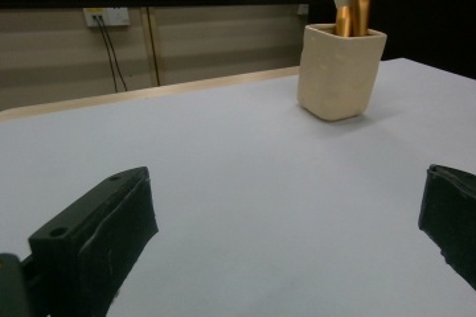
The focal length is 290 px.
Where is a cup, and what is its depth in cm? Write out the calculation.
Position in the image: (337, 62)
Edge pixels: (333, 120), (344, 37)
Size in pixels = sqrt((344 - 333)^2 + (120 - 37)^2) = 84 px
Physical size: about 10.2 cm
Depth = focal length * physical size / size in pixels = 290 * 10.2 / 84 = 35.2 cm
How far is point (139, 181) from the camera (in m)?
0.083
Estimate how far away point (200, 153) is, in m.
0.311
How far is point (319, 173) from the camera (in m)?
0.291
